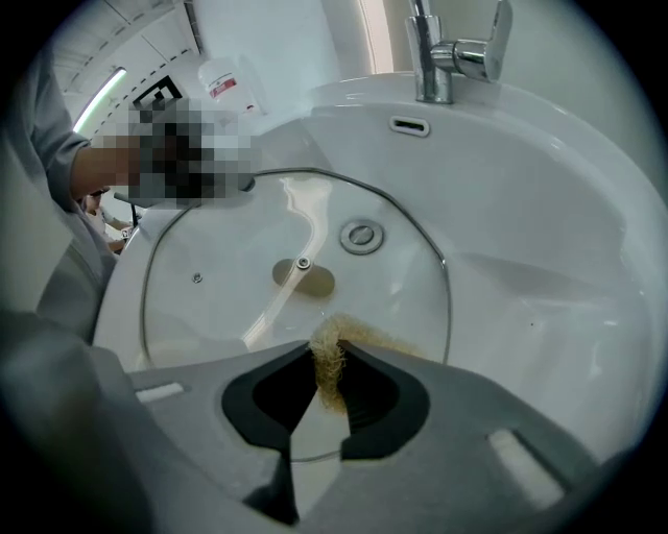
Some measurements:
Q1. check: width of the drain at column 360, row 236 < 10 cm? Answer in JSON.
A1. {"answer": true}

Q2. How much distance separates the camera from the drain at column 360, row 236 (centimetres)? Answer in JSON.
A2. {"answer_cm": 22}

